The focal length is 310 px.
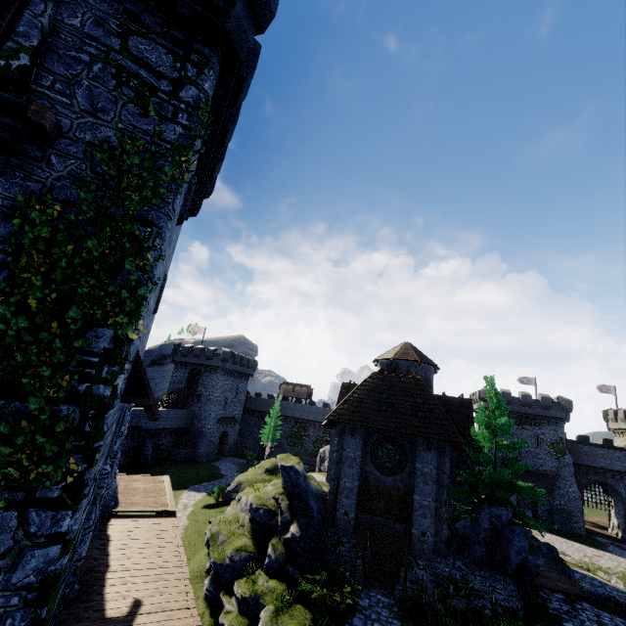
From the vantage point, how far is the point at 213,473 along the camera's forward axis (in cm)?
4031

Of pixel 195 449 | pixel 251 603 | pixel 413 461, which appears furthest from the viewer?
pixel 195 449

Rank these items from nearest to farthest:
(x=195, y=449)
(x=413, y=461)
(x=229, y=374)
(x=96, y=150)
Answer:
(x=96, y=150), (x=413, y=461), (x=195, y=449), (x=229, y=374)

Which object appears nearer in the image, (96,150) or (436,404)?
(96,150)

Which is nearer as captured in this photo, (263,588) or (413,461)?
(263,588)

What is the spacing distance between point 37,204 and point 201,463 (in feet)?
157

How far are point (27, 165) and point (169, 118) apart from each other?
3.05 m

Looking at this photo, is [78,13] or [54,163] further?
[78,13]

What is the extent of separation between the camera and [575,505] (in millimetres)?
41594

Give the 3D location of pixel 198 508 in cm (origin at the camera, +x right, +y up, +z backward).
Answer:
(-1042, -1769, -2838)

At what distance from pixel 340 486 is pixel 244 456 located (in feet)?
143

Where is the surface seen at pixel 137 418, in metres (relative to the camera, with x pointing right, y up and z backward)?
(-22.58, -13.52, -40.25)

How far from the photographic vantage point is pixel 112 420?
6.94 metres

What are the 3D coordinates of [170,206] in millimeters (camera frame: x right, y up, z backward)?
(-3252, 2425, -7152)

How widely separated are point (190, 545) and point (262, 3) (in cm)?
2878

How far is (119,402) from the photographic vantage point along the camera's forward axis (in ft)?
24.7

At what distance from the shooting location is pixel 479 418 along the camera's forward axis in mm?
18453

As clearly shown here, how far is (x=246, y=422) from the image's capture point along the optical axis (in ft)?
205

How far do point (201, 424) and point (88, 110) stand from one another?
50.3m

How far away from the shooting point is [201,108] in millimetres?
7828

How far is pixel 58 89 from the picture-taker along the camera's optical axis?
6.38 m

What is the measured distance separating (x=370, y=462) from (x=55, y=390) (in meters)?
15.4

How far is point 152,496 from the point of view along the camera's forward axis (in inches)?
551
